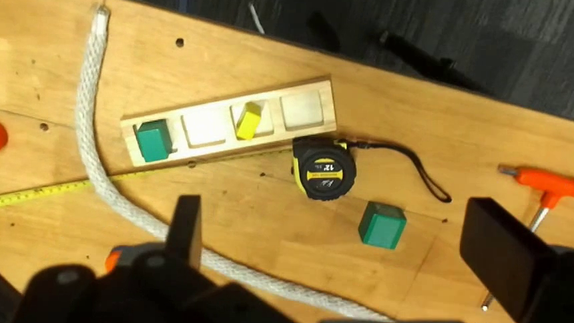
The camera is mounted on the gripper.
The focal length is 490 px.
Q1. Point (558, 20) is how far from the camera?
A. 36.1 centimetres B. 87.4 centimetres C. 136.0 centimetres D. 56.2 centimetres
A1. C. 136.0 centimetres

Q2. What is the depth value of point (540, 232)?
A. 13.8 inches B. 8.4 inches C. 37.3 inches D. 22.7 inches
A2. D. 22.7 inches

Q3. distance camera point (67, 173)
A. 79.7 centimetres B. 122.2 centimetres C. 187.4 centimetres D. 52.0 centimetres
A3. D. 52.0 centimetres

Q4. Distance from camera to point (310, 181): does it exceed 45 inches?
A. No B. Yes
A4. A. No

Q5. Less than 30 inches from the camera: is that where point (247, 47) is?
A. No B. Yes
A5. B. Yes

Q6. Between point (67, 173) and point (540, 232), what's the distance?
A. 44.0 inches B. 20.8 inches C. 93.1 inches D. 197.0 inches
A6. B. 20.8 inches

